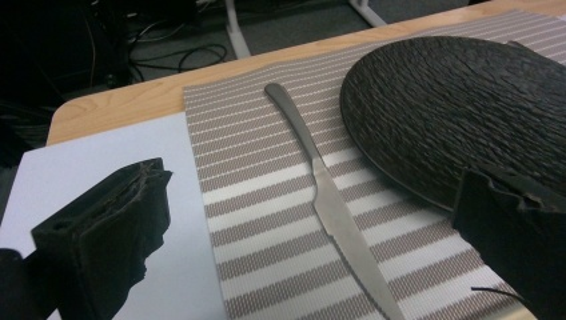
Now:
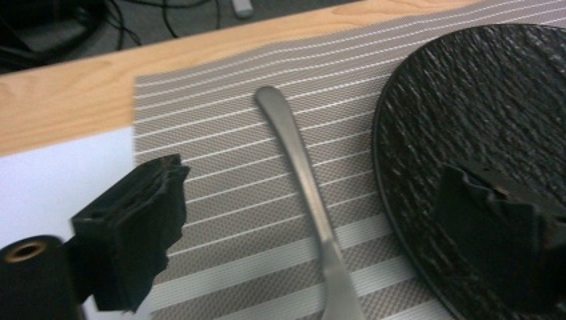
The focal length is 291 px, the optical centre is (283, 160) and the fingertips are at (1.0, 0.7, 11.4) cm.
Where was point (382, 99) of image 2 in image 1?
[346, 79]
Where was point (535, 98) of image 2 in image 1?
[450, 78]
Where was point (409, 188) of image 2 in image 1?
[365, 125]
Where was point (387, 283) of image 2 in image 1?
[357, 182]
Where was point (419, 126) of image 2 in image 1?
[372, 95]
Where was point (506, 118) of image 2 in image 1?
[430, 88]
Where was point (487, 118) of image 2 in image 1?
[417, 89]
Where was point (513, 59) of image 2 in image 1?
[433, 56]
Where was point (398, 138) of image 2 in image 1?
[358, 100]
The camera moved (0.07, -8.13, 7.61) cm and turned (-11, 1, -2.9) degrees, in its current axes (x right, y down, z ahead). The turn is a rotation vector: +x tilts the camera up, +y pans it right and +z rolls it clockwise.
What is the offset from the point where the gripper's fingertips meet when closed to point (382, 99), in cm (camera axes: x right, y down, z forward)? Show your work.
Same point in image 1: (346, 79)
Lens distortion: small
With the camera's turn undone = (346, 79) rotated by (11, -1, 2.9) degrees = (351, 19)
Parallax in y = 19 - 99 = -80 px
Pixels from centre = 19 - 160 = -141 px
Depth = (focal length * move down - pixels from centre * move ahead) / parallax = (291 * (-8.13) - (-141) * 7.61) / (-80) = (-2365.83 - (-1073.01)) / (-80) = -1292.82 / (-80) = 16.2 cm
Right of the camera = (x - centre x) * depth / focal length = (382 - 283) * 16.2 / 291 = 5.5 cm
Down from the camera = (y - centre y) * depth / focal length = (99 - 160) * 16.2 / 291 = -3.4 cm
From the fingertips = (right, down, depth) - fingertips = (5.5, -3.4, 16.2) - (1.0, 0.7, 11.4) = (4.5, -4.1, 4.8) cm
If I closed now, would that point be between the fingertips? no
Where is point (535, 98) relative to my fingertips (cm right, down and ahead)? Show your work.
Same point in image 1: (450, 78)
Lens distortion: small
With the camera's turn undone = (450, 78) rotated by (11, -1, 2.9) degrees = (461, 24)
Parallax in x = 461 - 535 = -74 px
Pixels from centre = 461 - 283 = 178 px
Depth = (focal length * move right - pixels from centre * move ahead) / parallax = (291 * 0.07 - 178 * 7.61) / (-74) = (20.37 - 1354.58) / (-74) = -1334.21 / (-74) = 18.0 cm
Right of the camera ≈ 15.8 cm
Down from the camera ≈ -3.9 cm
From the fingertips = (right, down, depth) - fingertips = (15.8, -3.9, 18.0) - (1.0, 0.7, 11.4) = (14.8, -4.6, 6.6) cm
If I closed now, would that point be between the fingertips? no
